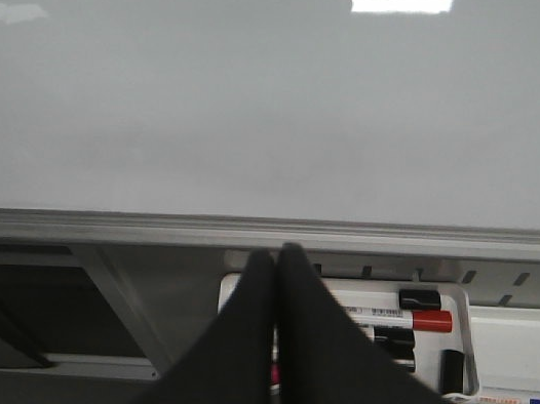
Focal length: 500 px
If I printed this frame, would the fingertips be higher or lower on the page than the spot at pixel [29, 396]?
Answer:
In the frame, the fingertips appear higher than the spot at pixel [29, 396].
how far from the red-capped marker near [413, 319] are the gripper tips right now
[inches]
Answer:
The Euclidean distance from the gripper fingertips to the red-capped marker near [413, 319] is 12.4 inches.
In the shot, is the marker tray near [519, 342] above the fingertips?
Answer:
No.
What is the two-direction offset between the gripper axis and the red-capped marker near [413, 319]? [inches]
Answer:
In the end effector's frame, pointing the fingers straight at the red-capped marker near [413, 319] calls for a shift of 4.3 inches to the right and 7.7 inches down.
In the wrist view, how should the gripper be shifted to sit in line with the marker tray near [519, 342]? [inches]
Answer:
Relative to where the gripper currently aims, the marker tray near [519, 342] lies 7.8 inches to the right and 8.8 inches down.
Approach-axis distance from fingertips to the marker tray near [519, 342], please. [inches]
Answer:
The approach depth from the fingertips to the marker tray near [519, 342] is about 9.0 inches.
